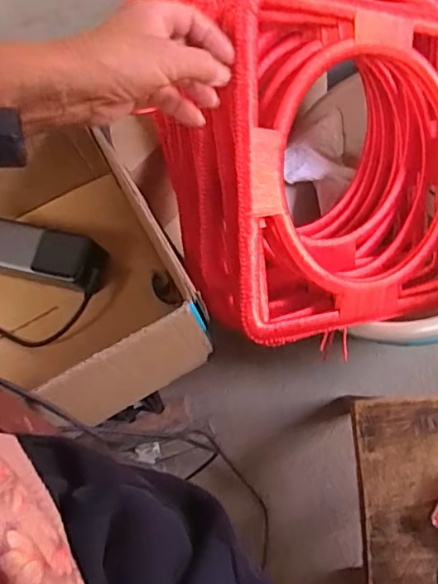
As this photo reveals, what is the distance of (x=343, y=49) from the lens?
0.516m

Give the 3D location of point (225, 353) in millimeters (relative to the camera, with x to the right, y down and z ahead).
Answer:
(15, 94, 819)

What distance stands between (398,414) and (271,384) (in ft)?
1.104

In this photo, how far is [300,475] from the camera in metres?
0.762

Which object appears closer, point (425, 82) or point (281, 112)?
point (281, 112)

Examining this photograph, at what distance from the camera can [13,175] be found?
63.7cm

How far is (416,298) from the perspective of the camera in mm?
637

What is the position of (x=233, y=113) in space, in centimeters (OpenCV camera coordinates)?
(1.5, -16.0, 47.9)

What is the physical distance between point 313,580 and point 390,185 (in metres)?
0.543

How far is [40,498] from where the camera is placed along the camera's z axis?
307 millimetres

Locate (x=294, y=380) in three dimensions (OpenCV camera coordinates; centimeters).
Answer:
(11.8, 13.4, 79.9)

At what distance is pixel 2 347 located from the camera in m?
0.635

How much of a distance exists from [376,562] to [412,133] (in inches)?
19.15

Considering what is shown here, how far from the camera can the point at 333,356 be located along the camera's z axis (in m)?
0.799

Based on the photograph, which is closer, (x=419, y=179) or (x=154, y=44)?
(x=154, y=44)

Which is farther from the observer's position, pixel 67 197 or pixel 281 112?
pixel 67 197

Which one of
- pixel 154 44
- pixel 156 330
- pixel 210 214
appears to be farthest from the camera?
pixel 210 214

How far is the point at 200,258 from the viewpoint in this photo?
0.553m

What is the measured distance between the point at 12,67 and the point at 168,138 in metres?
0.210

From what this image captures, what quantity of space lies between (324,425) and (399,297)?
0.253 metres

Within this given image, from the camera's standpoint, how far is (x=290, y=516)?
2.468 ft

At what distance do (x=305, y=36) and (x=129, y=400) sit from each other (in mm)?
419

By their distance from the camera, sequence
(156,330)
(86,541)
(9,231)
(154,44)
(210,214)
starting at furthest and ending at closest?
(9,231), (210,214), (156,330), (154,44), (86,541)
